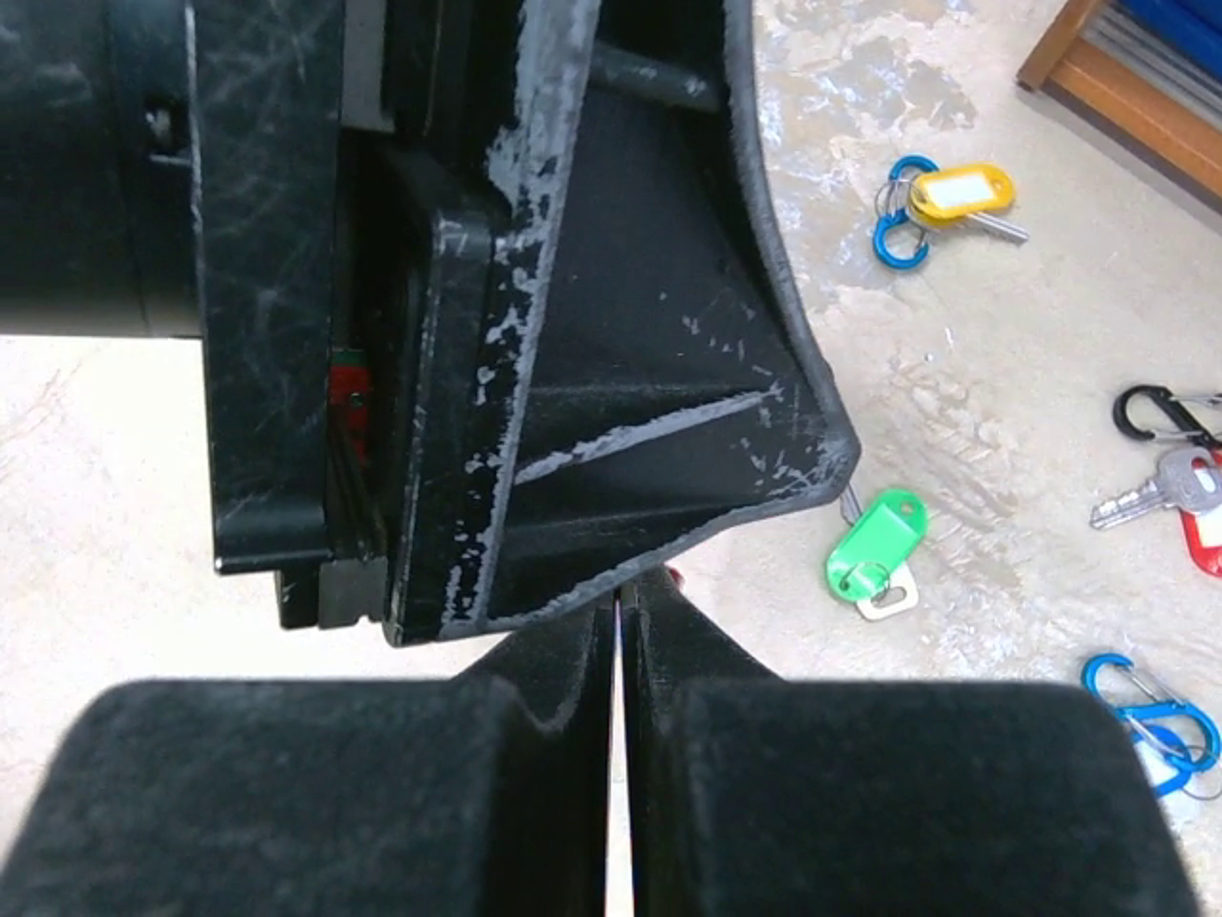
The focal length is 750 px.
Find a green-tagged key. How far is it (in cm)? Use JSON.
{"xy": [888, 530], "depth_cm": 28.1}
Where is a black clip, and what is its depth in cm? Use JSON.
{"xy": [1169, 402], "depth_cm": 28.7}
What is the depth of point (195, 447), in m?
0.297
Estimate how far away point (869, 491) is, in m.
0.288
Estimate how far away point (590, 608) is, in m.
0.102
